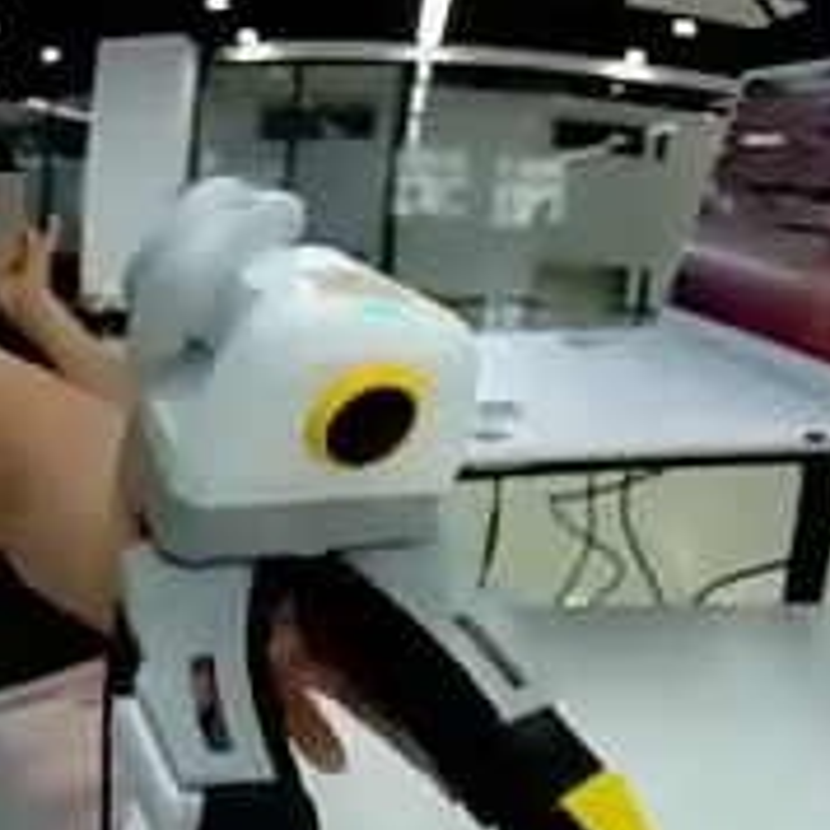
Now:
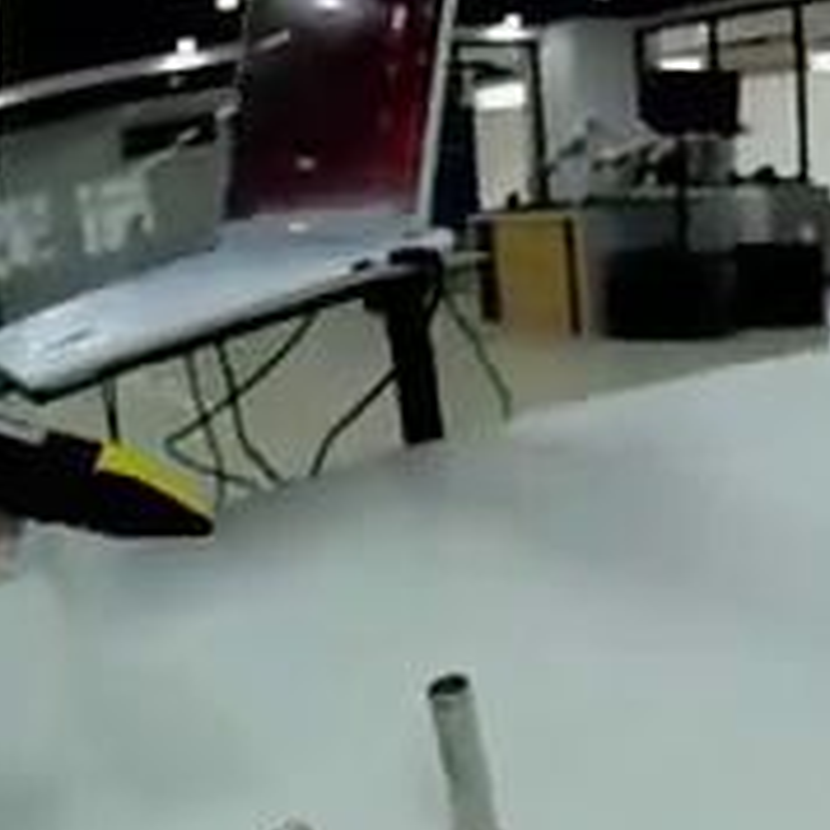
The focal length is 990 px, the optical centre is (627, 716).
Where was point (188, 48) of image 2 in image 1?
[637, 61]
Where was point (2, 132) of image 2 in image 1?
[437, 84]
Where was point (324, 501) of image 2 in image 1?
[698, 644]
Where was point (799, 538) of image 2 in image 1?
out of view
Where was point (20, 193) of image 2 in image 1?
[442, 147]
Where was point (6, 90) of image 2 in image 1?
[451, 48]
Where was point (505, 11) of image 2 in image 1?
out of view
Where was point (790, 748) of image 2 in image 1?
out of view
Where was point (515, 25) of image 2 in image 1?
out of view
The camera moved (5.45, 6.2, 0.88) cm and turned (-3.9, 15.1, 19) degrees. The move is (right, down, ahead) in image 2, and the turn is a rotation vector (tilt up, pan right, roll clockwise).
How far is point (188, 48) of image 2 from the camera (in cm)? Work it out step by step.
Same point in image 1: (637, 61)
Lens distortion: too large to triangulate
Depth ≈ 437.5 cm
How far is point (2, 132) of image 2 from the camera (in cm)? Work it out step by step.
Same point in image 1: (437, 84)
Lens distortion: too large to triangulate
Depth ≈ 408.8 cm
